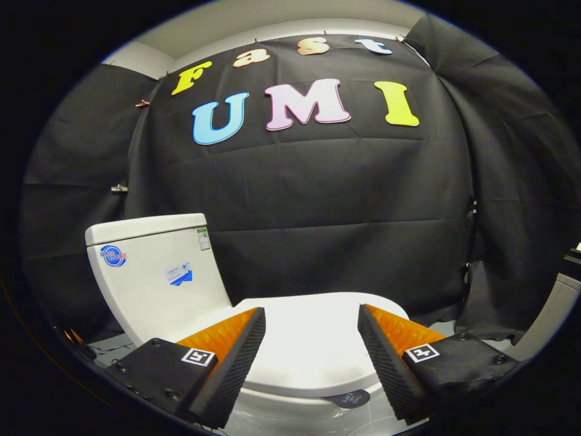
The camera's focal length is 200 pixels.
[INFO] depth reading for the white tank at (x=157, y=272): 0.351 m
[INFO] estimated depth of the spot at pixel (x=153, y=311): 0.303 m
[INFO] closer to camera (the spot at pixel (x=441, y=161) vs the spot at pixel (x=192, y=171)): the spot at pixel (x=441, y=161)
[INFO] the spot at pixel (x=433, y=227) distance from viewpoint: 0.666 m
[INFO] the spot at pixel (x=216, y=253) distance to camera: 0.836 m
